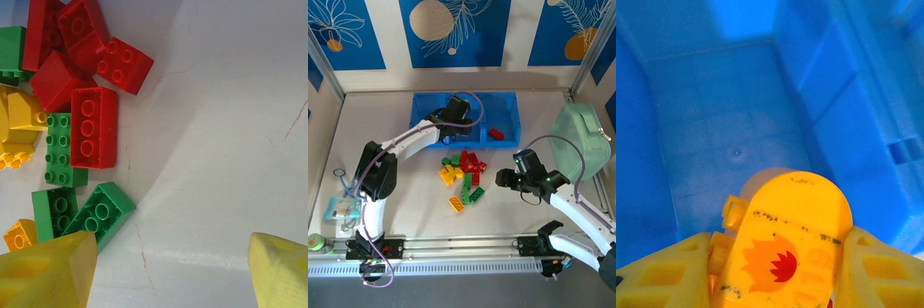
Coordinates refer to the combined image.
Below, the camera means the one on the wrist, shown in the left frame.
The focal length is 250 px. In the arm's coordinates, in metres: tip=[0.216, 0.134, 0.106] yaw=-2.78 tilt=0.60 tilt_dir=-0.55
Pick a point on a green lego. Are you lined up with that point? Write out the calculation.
Green lego: at (99, 212)
Going straight down, the gripper lands at: (223, 201)
Offset right in the picture ~ -0.094 m
Offset up in the picture ~ -0.013 m
Picture right, in the arm's axes = (cos(yaw), sin(yaw)) = (cos(-2.78), sin(-2.78)) = (-0.935, -0.354)
Picture up, in the arm's axes = (-sin(yaw), cos(yaw)) = (0.354, -0.935)
Move = offset right * picture right + offset up * picture up = -0.094 * (-0.935, -0.354) + (-0.013) * (0.354, -0.935) = (0.083, 0.045) m
Target = tip + move = (0.216, 0.134) + (0.083, 0.045) = (0.299, 0.179) m
Length of the move = sqrt(0.083**2 + 0.045**2) = 0.094 m
Lined up (within 0.02 m)? 0.094 >= 0.02, so no
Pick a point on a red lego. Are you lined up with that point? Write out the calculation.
Red lego: at (93, 126)
Going straight down, the gripper lands at: (223, 201)
Offset right in the picture ~ -0.097 m
Offset up in the picture ~ 0.055 m
Picture right, in the arm's axes = (cos(yaw), sin(yaw)) = (cos(-2.78), sin(-2.78)) = (-0.935, -0.354)
Picture up, in the arm's axes = (-sin(yaw), cos(yaw)) = (0.354, -0.935)
Move = offset right * picture right + offset up * picture up = -0.097 * (-0.935, -0.354) + 0.055 * (0.354, -0.935) = (0.110, -0.017) m
Target = tip + move = (0.216, 0.134) + (0.110, -0.017) = (0.326, 0.117) m
Length of the move = sqrt(0.110**2 + (-0.017)**2) = 0.111 m
Lined up (within 0.02 m)? 0.111 >= 0.02, so no
